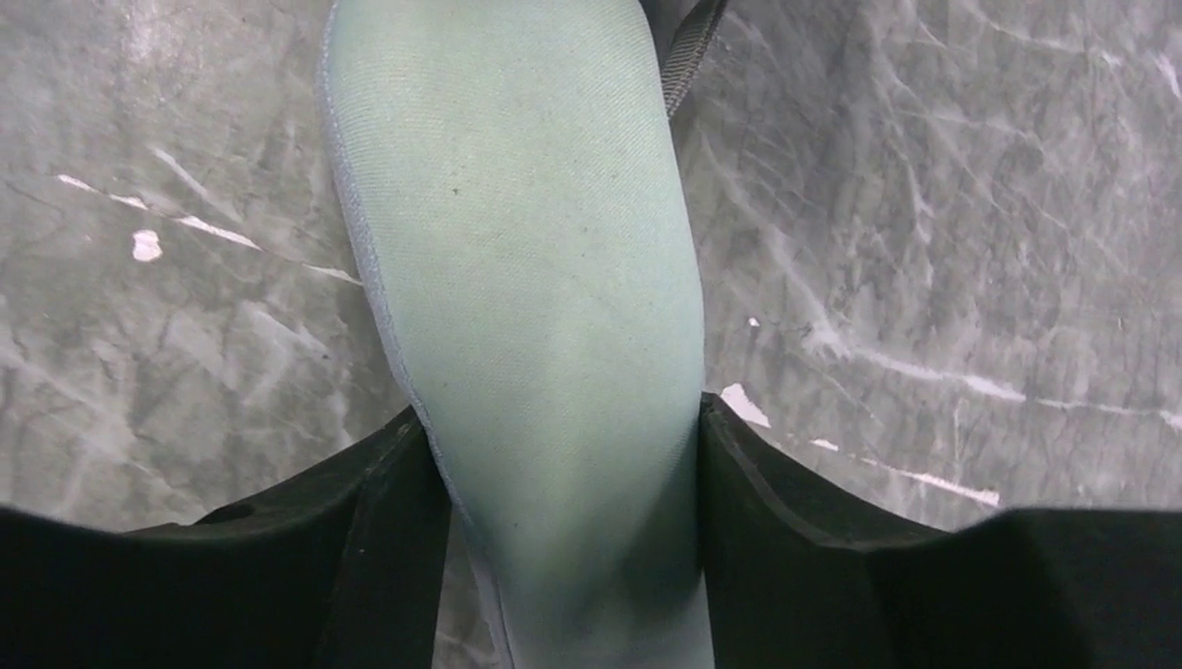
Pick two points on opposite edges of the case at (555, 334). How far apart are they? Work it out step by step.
Physical size ~ 6.4 cm
Opposite edges: (379, 334), (704, 334)
Size in the image = 704 - 379 = 325 px
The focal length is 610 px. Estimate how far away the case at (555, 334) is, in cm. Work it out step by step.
Distance from the camera = focal length * physical size / size in the image = 610 * 6.4 / 325 = 12.0 cm
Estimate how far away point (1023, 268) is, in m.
0.22
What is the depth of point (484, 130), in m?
0.11
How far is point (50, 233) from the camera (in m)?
0.13
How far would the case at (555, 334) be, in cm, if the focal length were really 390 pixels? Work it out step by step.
Distance from the camera = focal length * physical size / size in the image = 390 * 6.4 / 325 = 7.7 cm
